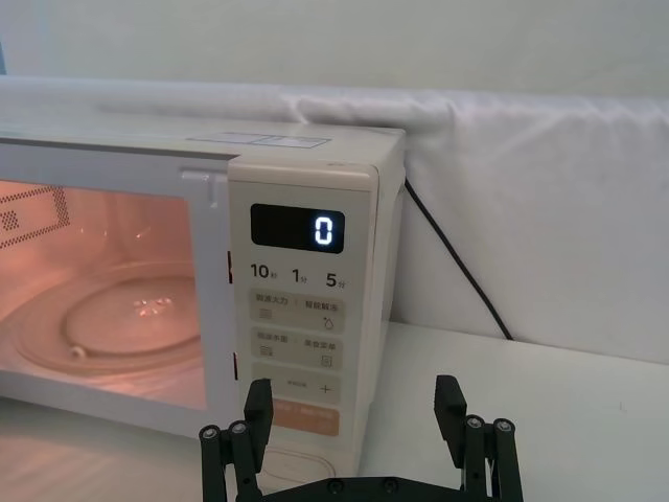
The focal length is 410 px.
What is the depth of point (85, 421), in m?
0.370
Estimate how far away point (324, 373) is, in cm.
25.1
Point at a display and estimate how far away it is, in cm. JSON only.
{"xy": [305, 229], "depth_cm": 22.1}
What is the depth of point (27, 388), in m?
0.360
